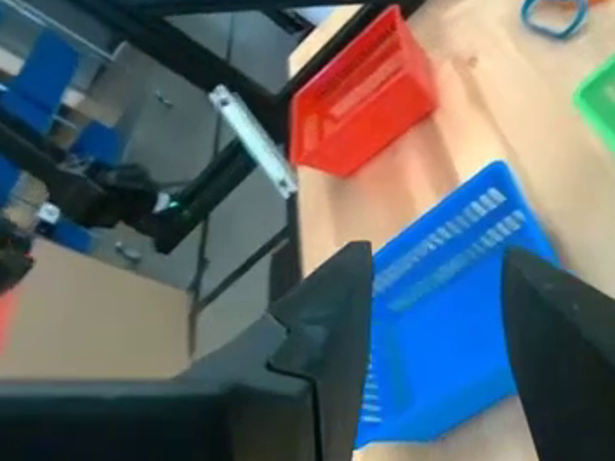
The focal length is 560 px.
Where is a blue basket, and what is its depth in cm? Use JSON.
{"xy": [442, 336], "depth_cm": 37.0}
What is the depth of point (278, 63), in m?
3.141
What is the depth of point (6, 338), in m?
1.847
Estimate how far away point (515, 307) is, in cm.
9.5
